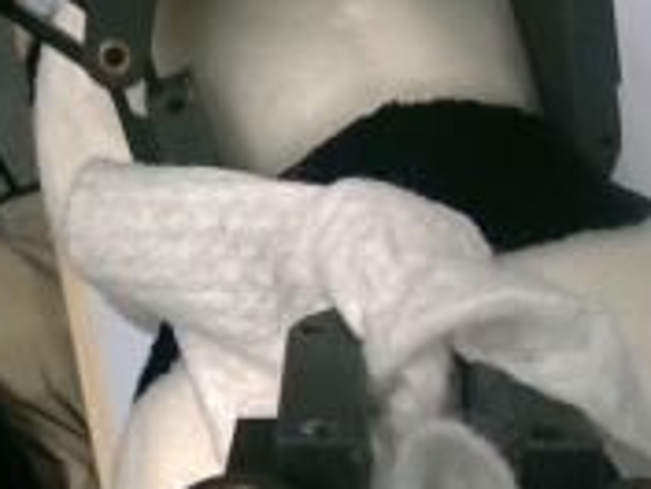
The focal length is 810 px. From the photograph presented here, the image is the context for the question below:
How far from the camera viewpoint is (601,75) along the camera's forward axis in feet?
0.478

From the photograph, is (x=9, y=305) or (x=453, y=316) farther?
(x=9, y=305)

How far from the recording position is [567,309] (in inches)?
3.55

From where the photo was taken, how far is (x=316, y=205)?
0.108 meters

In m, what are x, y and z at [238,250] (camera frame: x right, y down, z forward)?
(-0.012, 0.001, 0.111)

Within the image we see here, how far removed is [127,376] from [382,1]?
160 millimetres

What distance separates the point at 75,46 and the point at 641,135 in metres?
0.197

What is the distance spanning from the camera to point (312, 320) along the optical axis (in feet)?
0.333

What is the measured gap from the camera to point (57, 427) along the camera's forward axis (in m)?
0.381

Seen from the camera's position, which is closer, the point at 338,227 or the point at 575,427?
the point at 575,427

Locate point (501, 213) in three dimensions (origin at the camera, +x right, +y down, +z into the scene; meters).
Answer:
(0.026, -0.004, 0.120)

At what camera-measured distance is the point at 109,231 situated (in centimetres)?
12.0

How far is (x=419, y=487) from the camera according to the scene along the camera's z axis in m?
0.082

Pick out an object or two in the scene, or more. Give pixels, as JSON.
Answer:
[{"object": "black band", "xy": [501, 168]}]

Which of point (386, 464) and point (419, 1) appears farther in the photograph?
point (419, 1)

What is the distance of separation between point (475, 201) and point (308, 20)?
5.5 centimetres

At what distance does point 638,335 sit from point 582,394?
0.015m

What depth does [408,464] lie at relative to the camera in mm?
83
